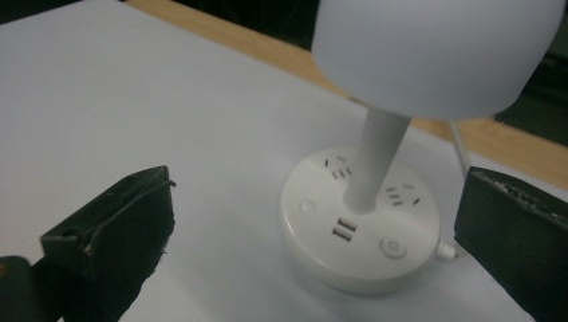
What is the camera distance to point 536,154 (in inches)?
12.43

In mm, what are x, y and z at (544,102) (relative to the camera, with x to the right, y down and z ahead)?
(1357, -301, 1503)

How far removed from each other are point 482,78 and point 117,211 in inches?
4.53

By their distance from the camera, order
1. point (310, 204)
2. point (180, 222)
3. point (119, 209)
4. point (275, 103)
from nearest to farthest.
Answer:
1. point (119, 209)
2. point (310, 204)
3. point (180, 222)
4. point (275, 103)

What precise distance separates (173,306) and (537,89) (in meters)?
2.006

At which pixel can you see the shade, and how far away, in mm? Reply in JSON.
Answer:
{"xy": [434, 54], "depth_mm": 95}

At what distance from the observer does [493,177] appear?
77 mm

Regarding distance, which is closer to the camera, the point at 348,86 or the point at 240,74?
the point at 348,86

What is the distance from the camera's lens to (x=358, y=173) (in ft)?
0.609

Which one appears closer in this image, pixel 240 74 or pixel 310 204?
pixel 310 204

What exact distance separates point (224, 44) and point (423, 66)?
43.1cm

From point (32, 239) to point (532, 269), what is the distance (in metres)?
0.298

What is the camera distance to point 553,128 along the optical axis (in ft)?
4.487

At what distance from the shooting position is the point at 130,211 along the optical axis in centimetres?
6.7

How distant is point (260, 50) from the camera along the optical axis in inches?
18.26

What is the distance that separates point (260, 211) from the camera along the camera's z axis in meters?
0.244

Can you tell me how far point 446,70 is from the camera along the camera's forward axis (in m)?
0.096

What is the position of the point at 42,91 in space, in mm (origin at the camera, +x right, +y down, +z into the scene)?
(-292, -83, 350)
